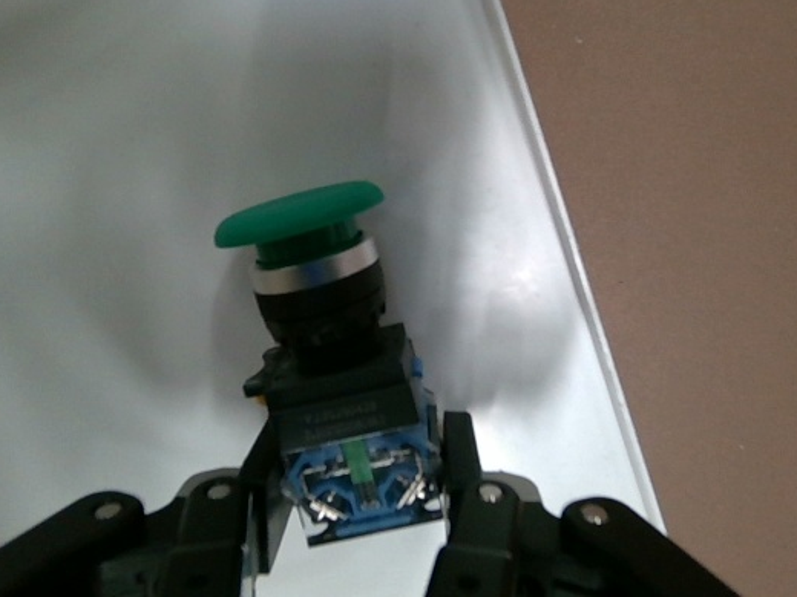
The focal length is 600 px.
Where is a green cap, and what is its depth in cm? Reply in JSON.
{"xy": [298, 228], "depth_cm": 12.6}
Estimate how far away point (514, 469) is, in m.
0.177
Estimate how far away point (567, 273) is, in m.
0.170
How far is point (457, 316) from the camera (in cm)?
17.0
